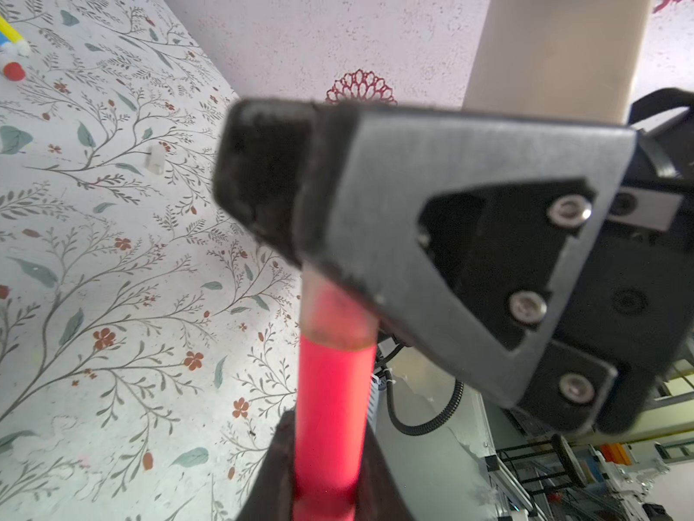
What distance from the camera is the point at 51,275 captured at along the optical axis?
0.21 metres

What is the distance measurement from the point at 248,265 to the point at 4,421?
0.819 ft

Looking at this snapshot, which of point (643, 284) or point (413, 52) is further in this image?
point (413, 52)

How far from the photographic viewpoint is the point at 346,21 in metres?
0.57

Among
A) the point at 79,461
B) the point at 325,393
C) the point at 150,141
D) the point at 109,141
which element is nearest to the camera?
the point at 325,393

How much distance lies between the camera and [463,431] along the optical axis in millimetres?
666

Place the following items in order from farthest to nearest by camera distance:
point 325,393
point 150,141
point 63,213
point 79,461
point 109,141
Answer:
point 150,141 > point 109,141 > point 63,213 > point 79,461 > point 325,393

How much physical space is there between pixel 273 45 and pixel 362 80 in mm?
202

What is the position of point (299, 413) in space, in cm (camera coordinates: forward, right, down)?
(6.7, -1.1, 3.3)

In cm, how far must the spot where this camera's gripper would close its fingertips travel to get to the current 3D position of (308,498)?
3.3

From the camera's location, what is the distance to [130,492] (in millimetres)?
189

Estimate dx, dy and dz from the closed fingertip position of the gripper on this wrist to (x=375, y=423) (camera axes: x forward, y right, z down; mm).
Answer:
(341, 48, 174)

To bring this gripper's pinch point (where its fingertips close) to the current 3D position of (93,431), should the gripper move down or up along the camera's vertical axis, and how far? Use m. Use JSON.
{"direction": "down", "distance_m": 0.059}

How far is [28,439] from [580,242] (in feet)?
0.93

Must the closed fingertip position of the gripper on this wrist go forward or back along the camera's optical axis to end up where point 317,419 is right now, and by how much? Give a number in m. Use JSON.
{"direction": "back", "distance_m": 0.030}

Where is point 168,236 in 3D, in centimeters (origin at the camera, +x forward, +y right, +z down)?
(30.6, -19.7, -2.4)

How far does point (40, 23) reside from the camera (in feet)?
1.00

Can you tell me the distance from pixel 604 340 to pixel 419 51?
63.3 centimetres

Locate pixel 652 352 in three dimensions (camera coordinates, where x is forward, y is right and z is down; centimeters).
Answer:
(7.9, 7.6, 2.1)

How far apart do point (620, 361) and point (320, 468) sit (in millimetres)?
81

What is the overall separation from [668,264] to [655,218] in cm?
1.1

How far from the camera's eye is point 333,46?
589mm

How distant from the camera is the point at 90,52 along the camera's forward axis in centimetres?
34.2

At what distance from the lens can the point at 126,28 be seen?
42.2 cm

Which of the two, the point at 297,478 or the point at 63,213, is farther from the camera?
the point at 63,213

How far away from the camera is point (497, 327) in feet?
0.25
